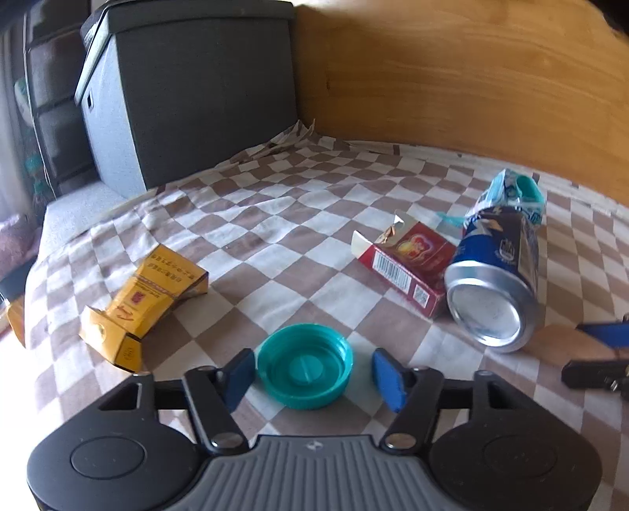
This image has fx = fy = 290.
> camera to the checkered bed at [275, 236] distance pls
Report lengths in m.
0.279 m
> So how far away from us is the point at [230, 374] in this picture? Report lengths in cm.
10.6 cm
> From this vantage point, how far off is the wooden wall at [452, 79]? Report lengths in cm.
33.1 cm
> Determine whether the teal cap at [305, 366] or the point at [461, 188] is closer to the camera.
The teal cap at [305, 366]
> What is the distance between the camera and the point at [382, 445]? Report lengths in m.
0.060 m
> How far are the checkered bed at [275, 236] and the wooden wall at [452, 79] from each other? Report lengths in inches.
14.7 in
